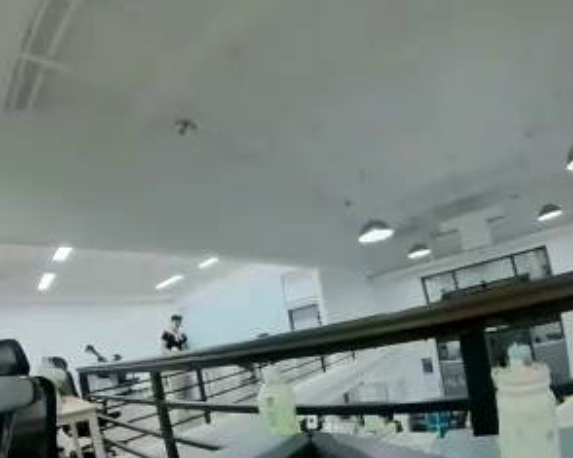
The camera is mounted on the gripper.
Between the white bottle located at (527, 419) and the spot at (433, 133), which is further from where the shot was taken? The spot at (433, 133)
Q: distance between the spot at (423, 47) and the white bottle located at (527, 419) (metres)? 3.72 m
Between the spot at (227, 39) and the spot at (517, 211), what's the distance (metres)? 6.80 m
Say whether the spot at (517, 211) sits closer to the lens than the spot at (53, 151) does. No
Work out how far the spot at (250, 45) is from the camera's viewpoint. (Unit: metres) 2.75 m
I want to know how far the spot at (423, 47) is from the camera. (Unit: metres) 2.93 m
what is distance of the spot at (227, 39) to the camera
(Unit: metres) 2.64 m
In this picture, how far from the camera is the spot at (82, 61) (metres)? 2.33 m
